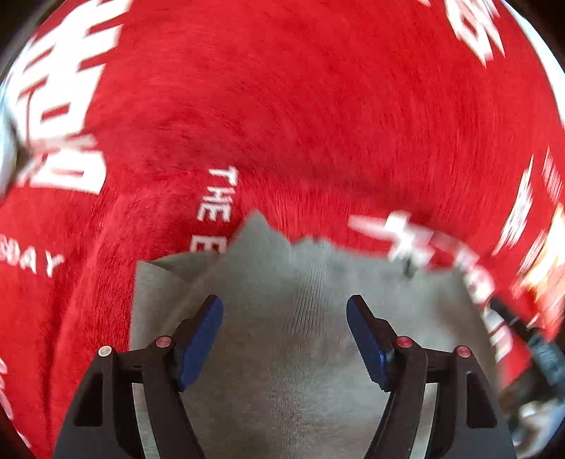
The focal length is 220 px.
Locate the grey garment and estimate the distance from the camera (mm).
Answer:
[299,335], 152 mm

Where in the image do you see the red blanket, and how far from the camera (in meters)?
(318, 106), 0.164 meters

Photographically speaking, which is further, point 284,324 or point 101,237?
point 101,237

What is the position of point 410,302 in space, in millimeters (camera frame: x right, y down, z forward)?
(136, 66, 200)

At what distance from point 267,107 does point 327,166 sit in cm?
8.7

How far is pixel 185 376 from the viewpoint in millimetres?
62

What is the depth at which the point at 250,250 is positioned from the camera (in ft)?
0.59

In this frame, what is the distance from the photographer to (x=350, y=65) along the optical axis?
0.14 metres

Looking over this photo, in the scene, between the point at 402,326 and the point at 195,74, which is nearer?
the point at 195,74

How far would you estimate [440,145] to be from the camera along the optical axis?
179 mm

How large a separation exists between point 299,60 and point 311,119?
0.06 meters

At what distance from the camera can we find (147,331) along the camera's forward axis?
0.11 m

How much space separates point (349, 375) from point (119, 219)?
0.27 m

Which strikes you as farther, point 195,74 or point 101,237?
point 101,237

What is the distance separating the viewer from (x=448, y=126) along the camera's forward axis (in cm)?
16.6

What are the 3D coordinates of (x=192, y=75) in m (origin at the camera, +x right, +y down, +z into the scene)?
(-0.082, -0.149, 0.141)

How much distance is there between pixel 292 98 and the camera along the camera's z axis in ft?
0.52

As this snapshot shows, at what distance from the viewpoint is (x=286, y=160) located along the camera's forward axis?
21.4 centimetres

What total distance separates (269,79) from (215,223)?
0.473 ft
